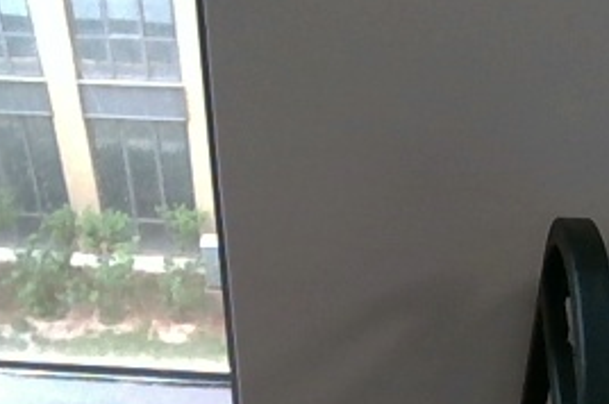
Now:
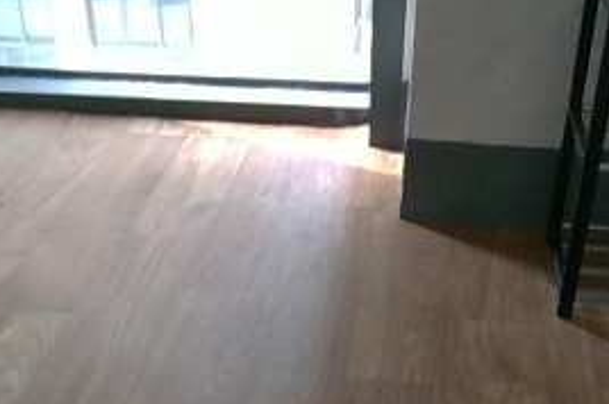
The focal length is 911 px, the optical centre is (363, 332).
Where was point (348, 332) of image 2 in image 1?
hidden
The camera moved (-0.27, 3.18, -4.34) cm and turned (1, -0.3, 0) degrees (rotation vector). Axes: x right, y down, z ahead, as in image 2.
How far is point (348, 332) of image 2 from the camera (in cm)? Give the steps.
Same point in image 1: hidden, so can't triangulate
Depth by eye ≈ 103.9 cm
